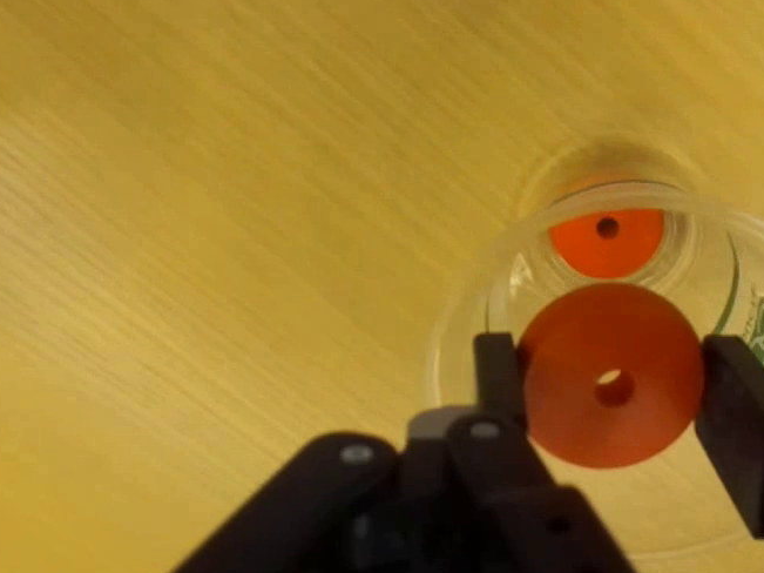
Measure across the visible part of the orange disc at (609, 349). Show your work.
True span ~ 3.7 cm
Edges: (602, 283), (622, 465)
Span in the image = sqrt((622 - 602)**2 + (465 - 283)**2) = 183 px
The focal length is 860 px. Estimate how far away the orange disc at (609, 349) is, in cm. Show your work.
Depth = focal length * true span / span in the image = 860 * 3.7 / 183 = 17.4 cm
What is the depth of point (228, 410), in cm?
33.9
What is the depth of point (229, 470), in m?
0.350
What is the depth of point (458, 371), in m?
0.317
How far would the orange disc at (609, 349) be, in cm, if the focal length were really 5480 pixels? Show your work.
Depth = focal length * true span / span in the image = 5480 * 3.7 / 183 = 110.8 cm
